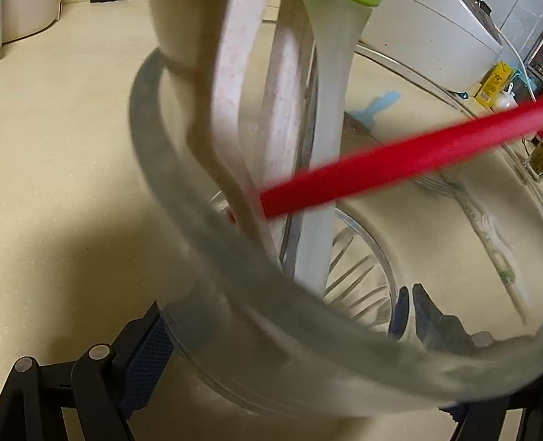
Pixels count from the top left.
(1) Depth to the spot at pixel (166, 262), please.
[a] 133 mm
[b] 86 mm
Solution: [a]
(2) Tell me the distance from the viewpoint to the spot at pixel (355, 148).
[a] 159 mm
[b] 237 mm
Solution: [b]
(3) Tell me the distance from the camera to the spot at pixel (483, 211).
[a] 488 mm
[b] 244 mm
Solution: [b]
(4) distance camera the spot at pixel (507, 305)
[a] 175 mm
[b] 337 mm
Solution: [a]
